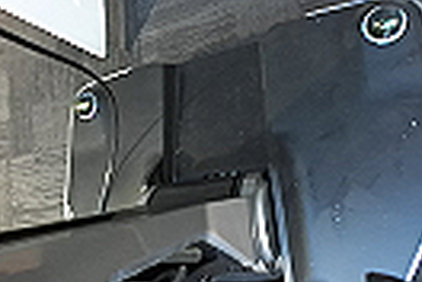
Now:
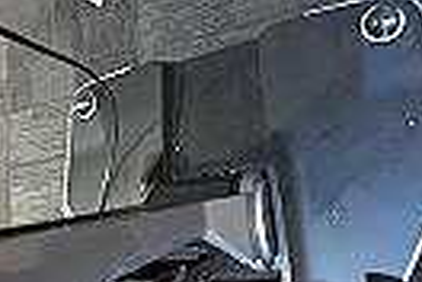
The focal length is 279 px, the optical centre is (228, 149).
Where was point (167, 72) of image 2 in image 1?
[168, 72]
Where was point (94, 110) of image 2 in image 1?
[94, 110]
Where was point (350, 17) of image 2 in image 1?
[352, 17]
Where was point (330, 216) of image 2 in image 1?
[332, 217]
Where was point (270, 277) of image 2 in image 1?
[273, 278]
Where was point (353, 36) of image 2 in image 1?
[354, 37]
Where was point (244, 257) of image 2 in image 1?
[247, 261]
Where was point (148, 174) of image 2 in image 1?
[148, 177]
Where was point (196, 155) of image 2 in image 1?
[197, 156]
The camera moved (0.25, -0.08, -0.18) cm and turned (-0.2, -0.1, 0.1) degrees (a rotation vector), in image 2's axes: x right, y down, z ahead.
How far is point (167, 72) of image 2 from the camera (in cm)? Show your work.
Match in image 1: (168, 72)
Lens distortion: small
With the camera's turn undone = (168, 72) rotated by (0.2, 0.1, -0.1) degrees = (168, 71)
Parallax in x = 168 - 167 = 1 px, too small to triangulate
Estimated depth ≈ 53.8 cm
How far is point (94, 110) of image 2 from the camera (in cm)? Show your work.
Match in image 1: (94, 110)
Lens distortion: small
With the camera's turn undone = (94, 110) rotated by (0.2, 0.1, -0.1) degrees = (94, 109)
Parallax in y = 109 - 110 = -1 px, too small to triangulate
Estimated depth ≈ 55.7 cm
